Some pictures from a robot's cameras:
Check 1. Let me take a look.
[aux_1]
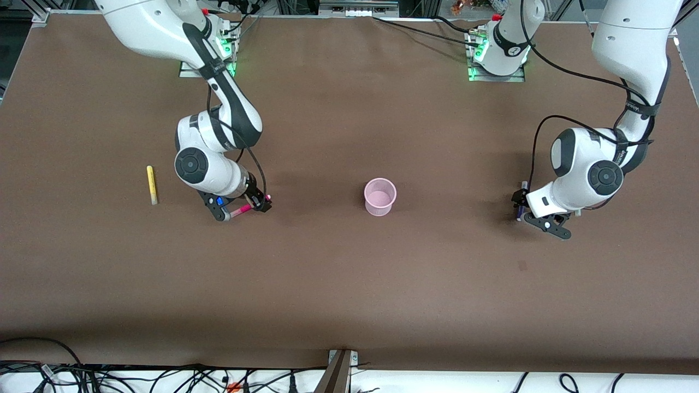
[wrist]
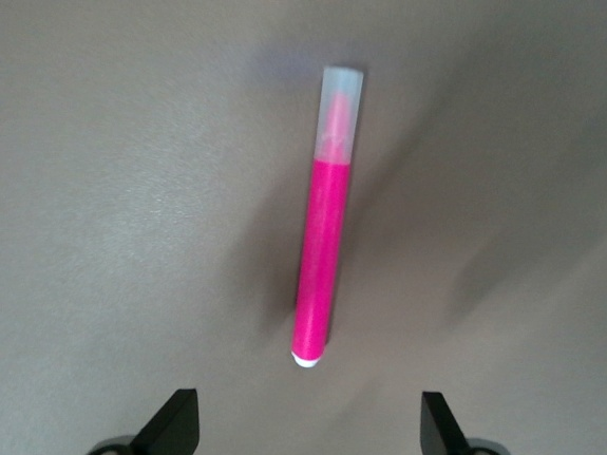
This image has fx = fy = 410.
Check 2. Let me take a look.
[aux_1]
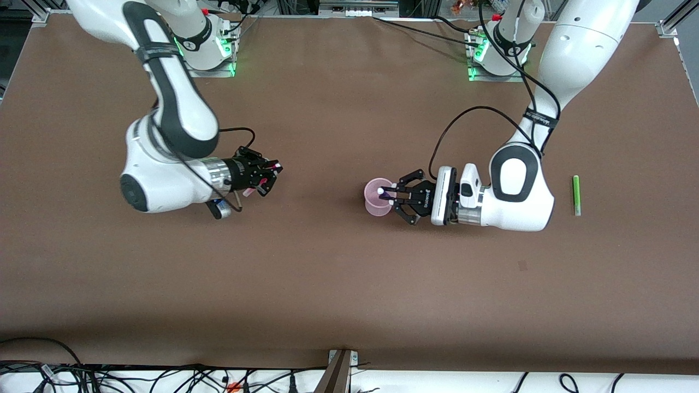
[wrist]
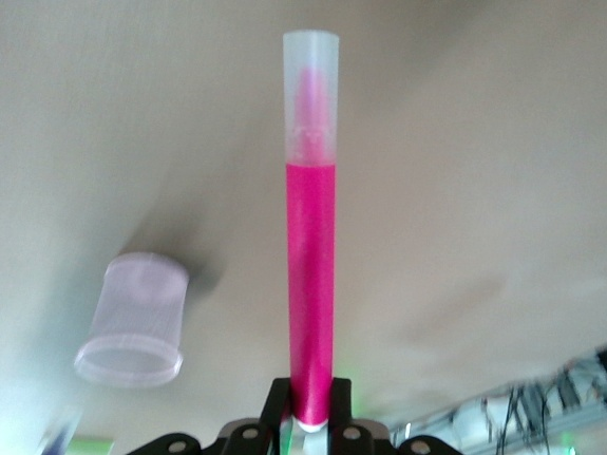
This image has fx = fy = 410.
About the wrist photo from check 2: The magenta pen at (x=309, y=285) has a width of 14 mm.
